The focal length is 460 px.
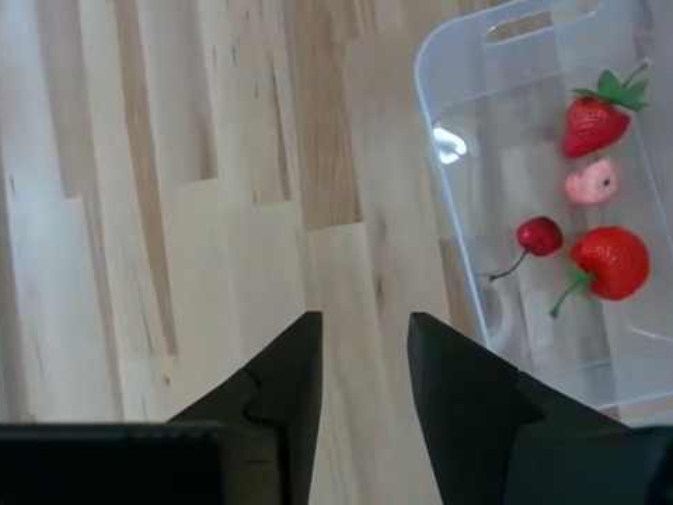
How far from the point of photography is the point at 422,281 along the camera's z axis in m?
0.283

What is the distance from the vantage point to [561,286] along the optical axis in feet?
0.894

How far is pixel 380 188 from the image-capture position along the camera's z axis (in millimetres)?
287

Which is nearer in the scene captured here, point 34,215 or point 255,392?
point 255,392

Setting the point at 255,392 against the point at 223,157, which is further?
the point at 223,157

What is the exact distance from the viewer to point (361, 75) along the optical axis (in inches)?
11.48

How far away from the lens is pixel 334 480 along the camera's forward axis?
0.938 feet

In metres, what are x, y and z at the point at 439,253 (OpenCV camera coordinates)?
(0.064, 0.000, 0.282)

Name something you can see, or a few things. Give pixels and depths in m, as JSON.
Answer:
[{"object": "stemmed cherry", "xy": [539, 233], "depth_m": 0.264}, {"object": "strawberry", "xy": [596, 118], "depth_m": 0.244}, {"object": "round red fruit", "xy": [610, 263], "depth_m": 0.247}]

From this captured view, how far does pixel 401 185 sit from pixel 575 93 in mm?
109

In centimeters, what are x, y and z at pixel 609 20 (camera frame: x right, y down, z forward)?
(16.5, -14.0, 27.4)

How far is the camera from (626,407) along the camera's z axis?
26.6 centimetres

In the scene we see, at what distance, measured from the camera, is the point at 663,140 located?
0.879 feet

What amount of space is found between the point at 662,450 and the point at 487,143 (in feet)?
0.870

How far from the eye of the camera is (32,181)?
0.318 m

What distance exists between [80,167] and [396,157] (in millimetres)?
218

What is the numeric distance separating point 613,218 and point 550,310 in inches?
2.61

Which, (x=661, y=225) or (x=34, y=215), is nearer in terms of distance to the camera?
(x=661, y=225)
